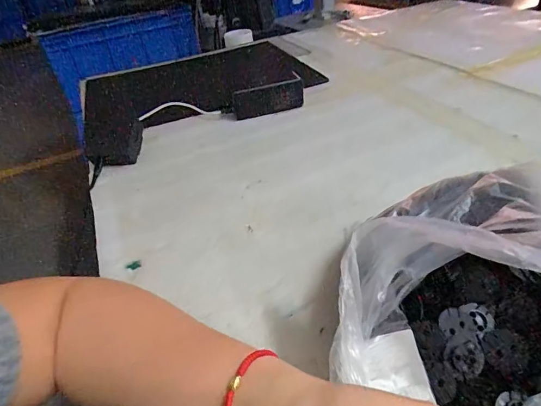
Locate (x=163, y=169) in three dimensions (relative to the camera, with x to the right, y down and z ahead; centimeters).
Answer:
(-16.7, -5.2, 59.2)

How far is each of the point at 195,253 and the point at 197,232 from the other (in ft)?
0.13

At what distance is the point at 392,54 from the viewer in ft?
2.92

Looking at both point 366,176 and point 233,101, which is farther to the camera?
point 233,101

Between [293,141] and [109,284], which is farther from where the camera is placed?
[293,141]

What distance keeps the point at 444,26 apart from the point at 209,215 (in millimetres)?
911

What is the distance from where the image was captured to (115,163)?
0.60 meters

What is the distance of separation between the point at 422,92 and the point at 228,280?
1.763 feet

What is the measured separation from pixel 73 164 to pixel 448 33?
3.167 feet

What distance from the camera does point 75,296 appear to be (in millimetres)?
297

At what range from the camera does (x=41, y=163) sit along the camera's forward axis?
56.1 cm

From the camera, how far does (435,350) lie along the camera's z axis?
0.25m

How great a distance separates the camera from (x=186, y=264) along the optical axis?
0.42 m

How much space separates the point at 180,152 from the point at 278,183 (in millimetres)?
186

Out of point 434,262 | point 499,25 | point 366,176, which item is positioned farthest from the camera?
point 499,25

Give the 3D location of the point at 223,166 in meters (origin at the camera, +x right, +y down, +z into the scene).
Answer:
(-0.072, -0.056, 0.583)

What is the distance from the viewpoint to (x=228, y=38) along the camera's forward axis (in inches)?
45.75

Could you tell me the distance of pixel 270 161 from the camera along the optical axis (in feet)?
1.90

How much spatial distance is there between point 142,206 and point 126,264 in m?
0.12

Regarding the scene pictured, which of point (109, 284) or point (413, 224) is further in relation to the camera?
point (109, 284)

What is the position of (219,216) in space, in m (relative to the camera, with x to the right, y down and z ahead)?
(-0.066, 0.018, 0.485)

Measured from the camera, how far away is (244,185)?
53.3 cm

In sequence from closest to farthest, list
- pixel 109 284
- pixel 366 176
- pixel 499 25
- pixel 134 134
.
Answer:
pixel 109 284, pixel 366 176, pixel 134 134, pixel 499 25
